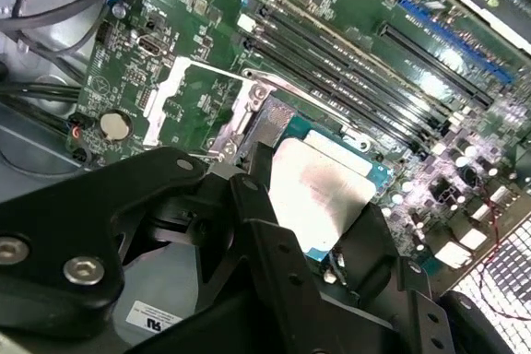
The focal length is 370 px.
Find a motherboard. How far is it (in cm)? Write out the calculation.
Position in the image: (393, 101)
Edges: (73, 131), (530, 131)
Size in pixels = 530 − 73 = 457 px
Physical size ≈ 32.0 cm
Distance from the camera = focal length × physical size / size in pixels = 370 × 32.0 / 457 = 25.9 cm
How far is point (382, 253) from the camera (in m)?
0.131
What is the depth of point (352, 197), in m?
0.152
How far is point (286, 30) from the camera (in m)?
0.226
